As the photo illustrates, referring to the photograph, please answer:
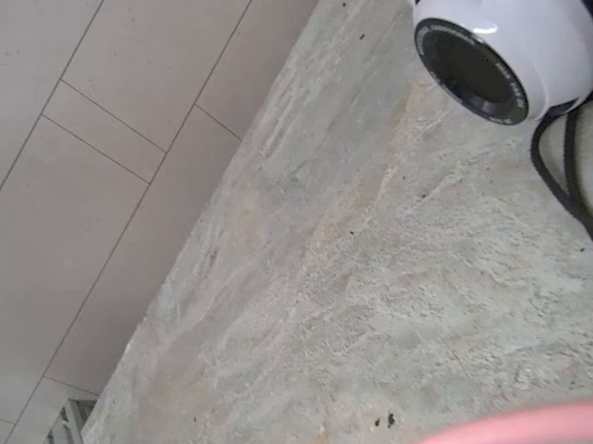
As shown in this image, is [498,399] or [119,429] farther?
[119,429]

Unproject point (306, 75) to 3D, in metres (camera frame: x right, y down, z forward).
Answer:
(0.009, -0.128, 0.541)

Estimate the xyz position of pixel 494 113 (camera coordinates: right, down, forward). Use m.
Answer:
(0.100, -0.049, 0.277)

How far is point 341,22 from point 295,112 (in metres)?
0.094

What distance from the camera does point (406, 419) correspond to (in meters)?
0.265

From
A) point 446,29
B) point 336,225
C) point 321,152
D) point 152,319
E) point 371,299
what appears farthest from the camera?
point 152,319

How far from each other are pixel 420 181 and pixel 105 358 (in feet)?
1.468

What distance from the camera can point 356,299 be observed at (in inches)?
13.21

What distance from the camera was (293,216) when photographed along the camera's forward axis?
43.8cm

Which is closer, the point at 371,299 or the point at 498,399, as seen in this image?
the point at 498,399

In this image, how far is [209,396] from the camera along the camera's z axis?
0.407 m

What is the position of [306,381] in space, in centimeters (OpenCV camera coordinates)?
(0.6, 9.7, 33.3)

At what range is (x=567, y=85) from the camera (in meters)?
0.240

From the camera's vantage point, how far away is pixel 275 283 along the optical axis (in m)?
0.412

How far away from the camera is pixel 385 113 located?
41.0 centimetres

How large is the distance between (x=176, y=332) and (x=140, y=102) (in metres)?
0.241

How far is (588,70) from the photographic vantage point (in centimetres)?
23.6

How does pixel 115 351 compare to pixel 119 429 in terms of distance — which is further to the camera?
pixel 115 351

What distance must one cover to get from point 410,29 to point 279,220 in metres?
0.174

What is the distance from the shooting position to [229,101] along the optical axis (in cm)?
63.6

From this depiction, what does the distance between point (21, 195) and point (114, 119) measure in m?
0.118

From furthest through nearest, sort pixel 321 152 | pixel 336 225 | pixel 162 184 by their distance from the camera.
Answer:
pixel 162 184 > pixel 321 152 > pixel 336 225

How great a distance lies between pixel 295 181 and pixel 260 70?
230mm
